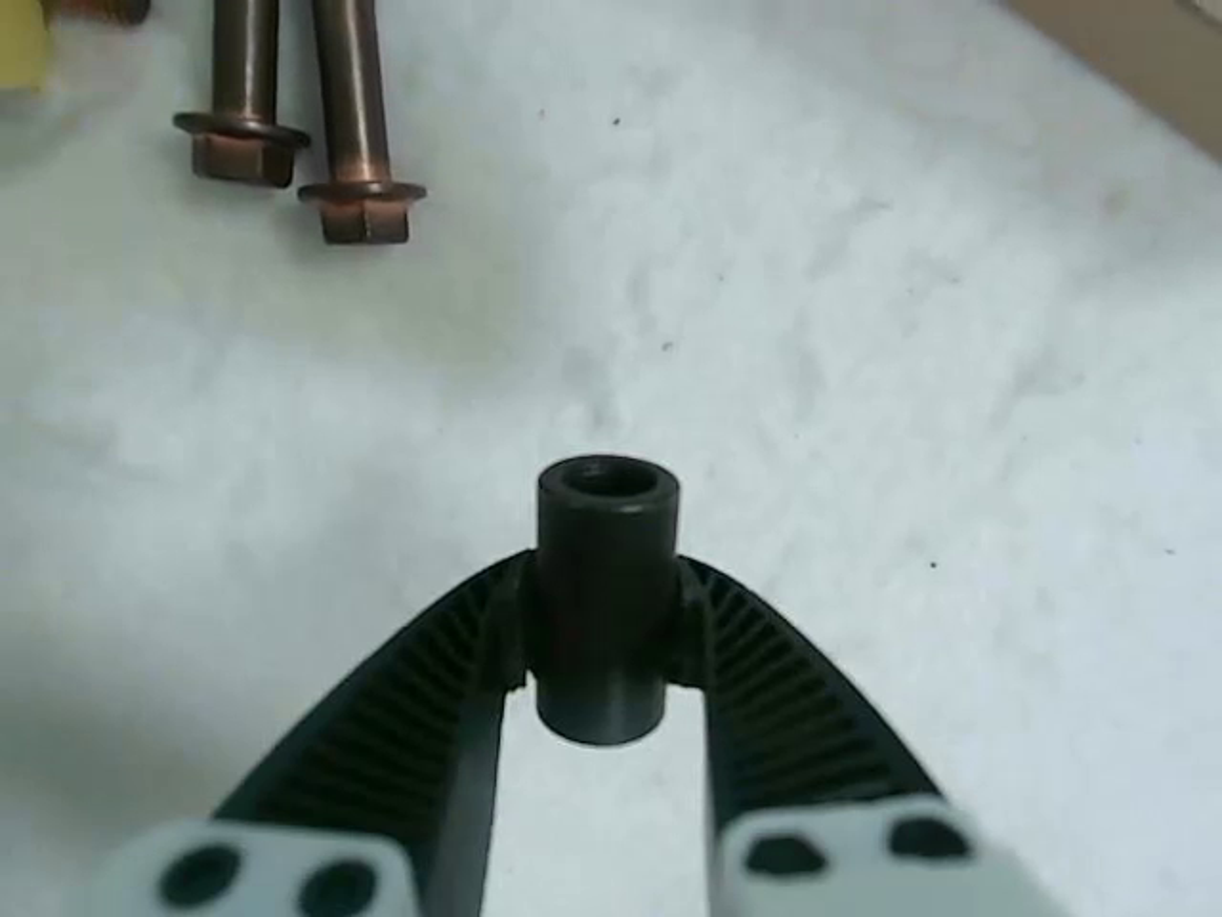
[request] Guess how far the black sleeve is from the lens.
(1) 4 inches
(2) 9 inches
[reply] 1
